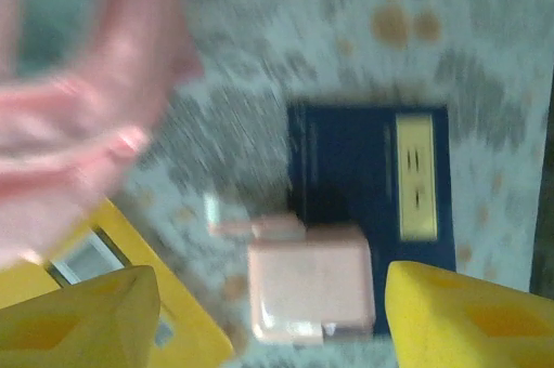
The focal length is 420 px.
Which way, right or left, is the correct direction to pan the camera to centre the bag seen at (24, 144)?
Left
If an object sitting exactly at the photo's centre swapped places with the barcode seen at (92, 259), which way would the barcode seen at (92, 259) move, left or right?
Right
